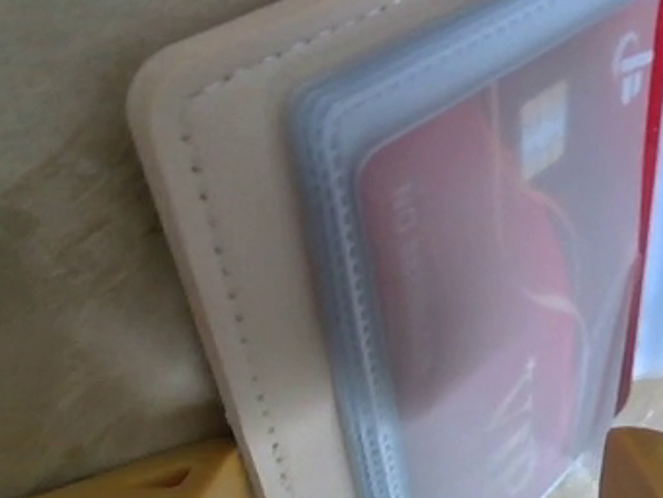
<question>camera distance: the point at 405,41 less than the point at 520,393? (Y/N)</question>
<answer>Y</answer>
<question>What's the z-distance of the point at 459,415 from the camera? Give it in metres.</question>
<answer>0.103 metres</answer>
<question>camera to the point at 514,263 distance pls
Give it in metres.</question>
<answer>0.094 metres</answer>
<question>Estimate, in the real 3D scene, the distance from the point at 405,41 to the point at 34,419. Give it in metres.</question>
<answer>0.051 metres</answer>
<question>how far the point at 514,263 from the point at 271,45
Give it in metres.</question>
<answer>0.045 metres</answer>
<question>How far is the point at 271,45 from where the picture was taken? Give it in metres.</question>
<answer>0.066 metres</answer>
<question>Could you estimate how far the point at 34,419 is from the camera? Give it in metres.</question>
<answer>0.077 metres</answer>
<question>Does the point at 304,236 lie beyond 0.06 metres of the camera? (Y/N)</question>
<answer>Y</answer>
